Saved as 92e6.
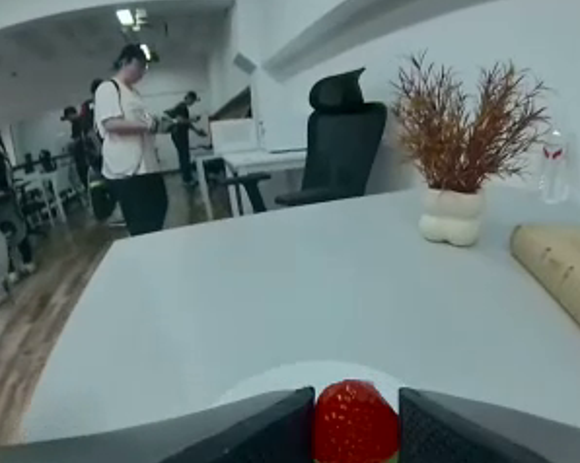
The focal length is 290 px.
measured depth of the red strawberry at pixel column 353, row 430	91 mm.
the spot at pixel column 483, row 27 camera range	663 mm.
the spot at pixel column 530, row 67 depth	560 mm.
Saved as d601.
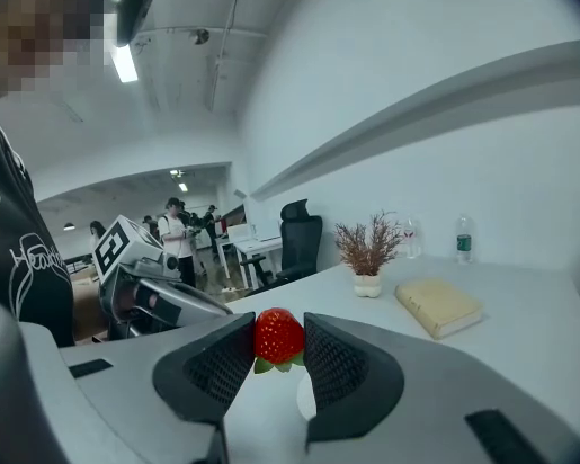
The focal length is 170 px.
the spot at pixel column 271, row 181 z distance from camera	1901 mm.
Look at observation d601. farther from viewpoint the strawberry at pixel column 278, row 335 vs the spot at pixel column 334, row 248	The spot at pixel column 334, row 248.
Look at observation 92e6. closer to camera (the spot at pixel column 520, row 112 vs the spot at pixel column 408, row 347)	The spot at pixel column 408, row 347.
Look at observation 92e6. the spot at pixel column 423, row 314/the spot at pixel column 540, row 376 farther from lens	The spot at pixel column 423, row 314.
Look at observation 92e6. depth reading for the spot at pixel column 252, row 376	204 mm.
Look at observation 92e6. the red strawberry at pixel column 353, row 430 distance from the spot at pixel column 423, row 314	183 mm.
